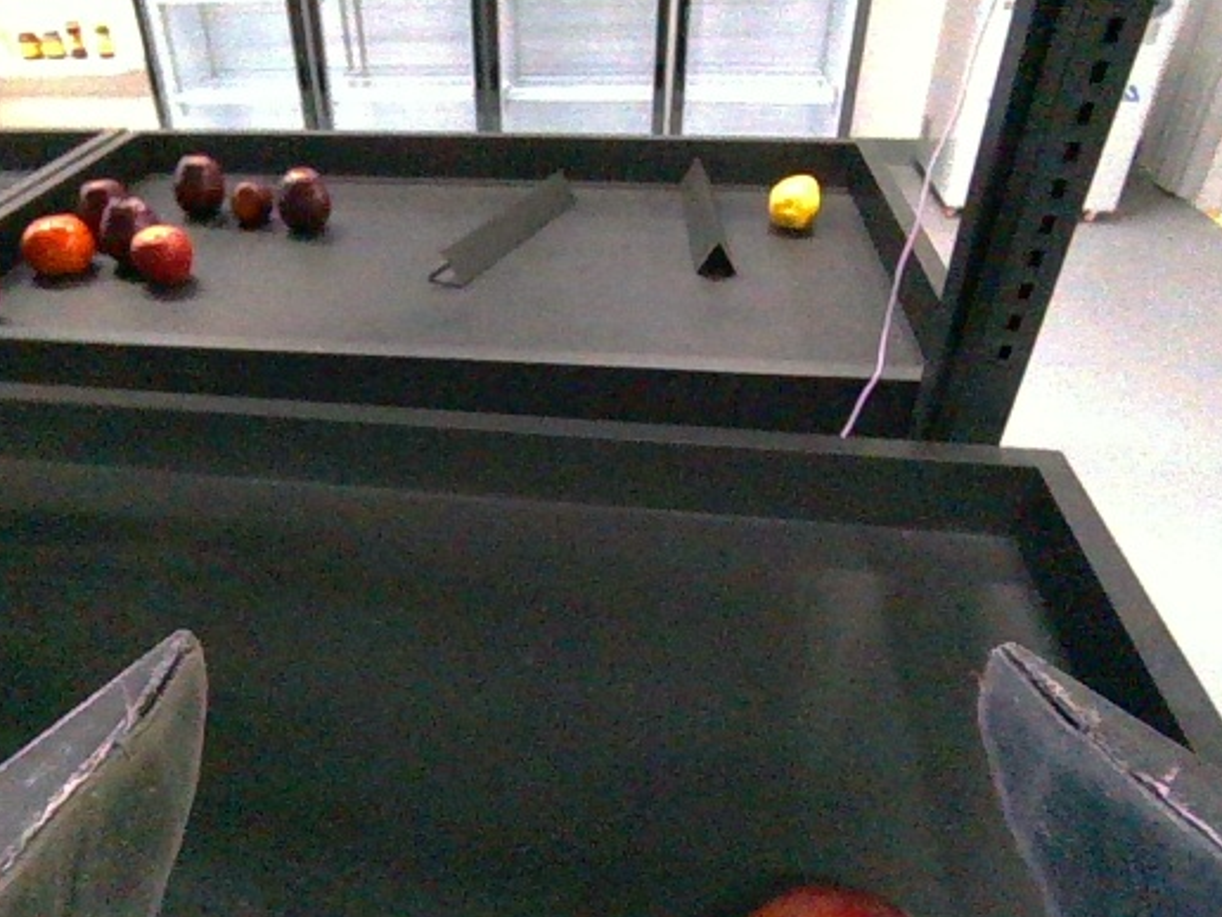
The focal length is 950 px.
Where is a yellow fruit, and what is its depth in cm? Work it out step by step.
Position in the image: (796, 202)
Edges: (794, 174), (794, 233)
Span in the image = 233 − 174 = 59 px
Actual span ≈ 8.5 cm
Distance = focal length × actual span ÷ span in the image = 950 × 8.5 ÷ 59 = 136.9 cm
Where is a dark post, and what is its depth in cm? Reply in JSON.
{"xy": [1024, 145], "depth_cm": 63.4}
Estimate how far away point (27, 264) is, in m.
1.26
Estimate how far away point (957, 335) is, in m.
0.73
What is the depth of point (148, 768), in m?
0.08
